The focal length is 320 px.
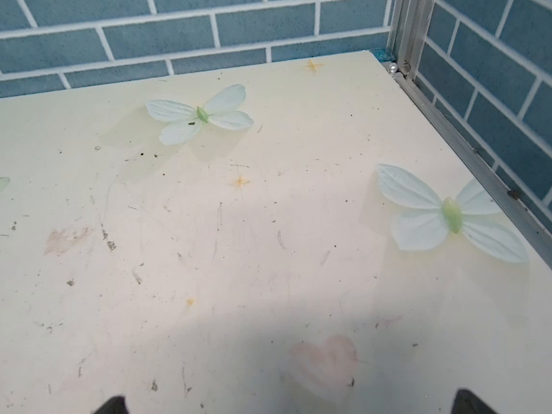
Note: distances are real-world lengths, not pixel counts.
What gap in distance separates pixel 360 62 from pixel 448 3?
0.336 ft

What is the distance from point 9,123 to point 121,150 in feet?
0.463

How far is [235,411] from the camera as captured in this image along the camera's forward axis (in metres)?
0.155

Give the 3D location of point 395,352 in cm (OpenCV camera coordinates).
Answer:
(6.5, 7.4, 17.0)

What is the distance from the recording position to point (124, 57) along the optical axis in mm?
396

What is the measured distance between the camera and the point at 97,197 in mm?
264

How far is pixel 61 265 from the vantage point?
22.1cm

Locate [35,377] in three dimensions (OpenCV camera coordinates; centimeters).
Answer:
(-12.8, 8.6, 17.2)

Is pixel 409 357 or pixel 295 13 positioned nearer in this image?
pixel 409 357

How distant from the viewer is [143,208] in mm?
253

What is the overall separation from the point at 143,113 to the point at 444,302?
316 mm

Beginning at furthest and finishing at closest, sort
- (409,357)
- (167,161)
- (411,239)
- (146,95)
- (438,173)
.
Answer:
(146,95) > (167,161) > (438,173) > (411,239) > (409,357)

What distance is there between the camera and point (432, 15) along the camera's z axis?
1.232ft

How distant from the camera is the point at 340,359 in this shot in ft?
0.555

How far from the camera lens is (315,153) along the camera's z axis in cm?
28.8

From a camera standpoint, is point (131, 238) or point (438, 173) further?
point (438, 173)

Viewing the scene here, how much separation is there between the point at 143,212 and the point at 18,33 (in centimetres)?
27.7

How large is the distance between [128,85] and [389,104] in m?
0.293

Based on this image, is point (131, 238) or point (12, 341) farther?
point (131, 238)

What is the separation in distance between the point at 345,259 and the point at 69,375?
0.559ft

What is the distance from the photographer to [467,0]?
32.9cm

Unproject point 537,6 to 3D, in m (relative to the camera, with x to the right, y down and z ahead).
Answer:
(0.210, -0.150, 0.261)

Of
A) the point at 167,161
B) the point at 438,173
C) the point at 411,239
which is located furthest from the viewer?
the point at 167,161
